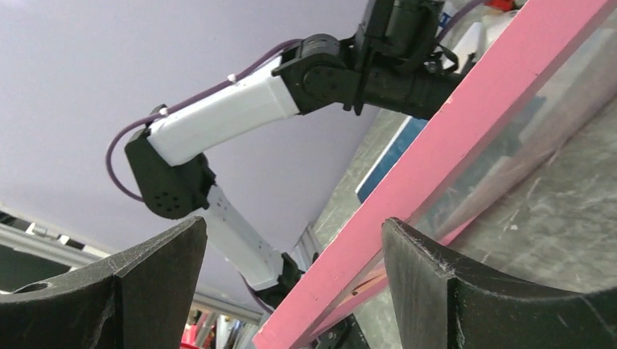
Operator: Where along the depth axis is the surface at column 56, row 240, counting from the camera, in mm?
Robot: 853 mm
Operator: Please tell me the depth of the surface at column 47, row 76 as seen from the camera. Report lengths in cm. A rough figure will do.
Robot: 76 cm
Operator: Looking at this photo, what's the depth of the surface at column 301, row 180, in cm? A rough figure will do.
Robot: 89 cm
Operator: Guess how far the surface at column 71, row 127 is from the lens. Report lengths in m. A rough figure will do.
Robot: 0.79 m
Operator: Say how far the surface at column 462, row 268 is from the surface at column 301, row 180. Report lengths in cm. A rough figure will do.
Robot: 81 cm
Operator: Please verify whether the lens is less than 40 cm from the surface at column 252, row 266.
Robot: no
